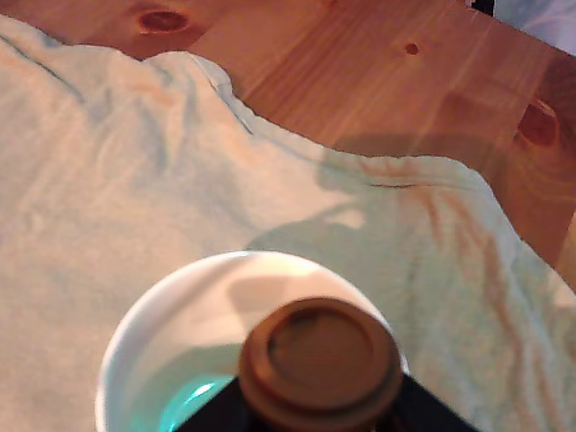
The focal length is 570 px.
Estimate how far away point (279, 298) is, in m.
0.177
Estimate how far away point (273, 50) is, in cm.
34.0
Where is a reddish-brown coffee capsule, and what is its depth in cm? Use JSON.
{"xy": [319, 368], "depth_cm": 9.7}
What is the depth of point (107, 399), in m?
0.143
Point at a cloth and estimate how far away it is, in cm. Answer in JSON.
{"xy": [60, 176], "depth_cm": 25.9}
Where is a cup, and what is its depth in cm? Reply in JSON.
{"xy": [171, 356], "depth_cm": 17.2}
